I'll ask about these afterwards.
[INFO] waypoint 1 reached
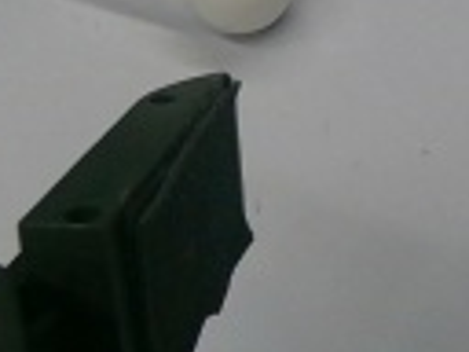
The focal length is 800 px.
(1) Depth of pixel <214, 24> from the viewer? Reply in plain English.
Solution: 19.2 centimetres from the camera.
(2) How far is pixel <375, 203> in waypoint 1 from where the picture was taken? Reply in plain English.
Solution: That's 15.5 centimetres.
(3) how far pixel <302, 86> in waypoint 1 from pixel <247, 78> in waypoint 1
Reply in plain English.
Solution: The distance is about 1.4 centimetres.
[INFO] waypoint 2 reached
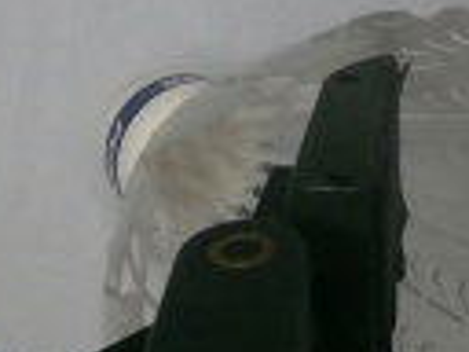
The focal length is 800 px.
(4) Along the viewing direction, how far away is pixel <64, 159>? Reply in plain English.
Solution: About 16.7 centimetres.
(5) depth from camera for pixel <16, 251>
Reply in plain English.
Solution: 16.7 centimetres from the camera.
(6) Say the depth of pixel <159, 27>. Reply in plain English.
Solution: It's 16.6 centimetres away.
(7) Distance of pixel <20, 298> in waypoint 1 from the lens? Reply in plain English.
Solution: 7.3 centimetres from the camera.
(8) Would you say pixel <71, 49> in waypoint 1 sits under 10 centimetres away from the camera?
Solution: No.
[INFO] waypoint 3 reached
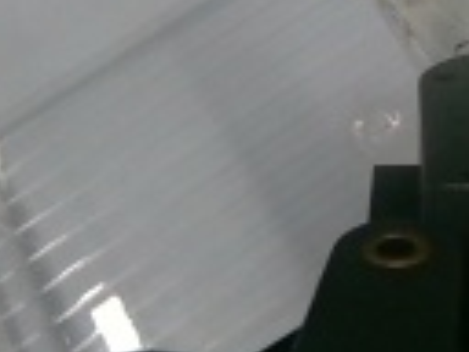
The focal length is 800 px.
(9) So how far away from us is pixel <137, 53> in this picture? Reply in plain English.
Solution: I'd say 26.2 centimetres.
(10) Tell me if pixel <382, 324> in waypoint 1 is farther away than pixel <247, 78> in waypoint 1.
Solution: No.
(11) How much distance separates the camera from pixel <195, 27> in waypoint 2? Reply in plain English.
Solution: It's about 16.3 centimetres away.
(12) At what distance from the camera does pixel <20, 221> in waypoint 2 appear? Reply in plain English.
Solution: 16.8 centimetres.
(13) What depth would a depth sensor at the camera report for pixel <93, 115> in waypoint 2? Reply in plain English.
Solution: About 16.7 centimetres from the camera.
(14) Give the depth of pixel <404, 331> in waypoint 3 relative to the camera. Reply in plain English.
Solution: Pixel <404, 331> in waypoint 3 sits about 6.2 centimetres away.
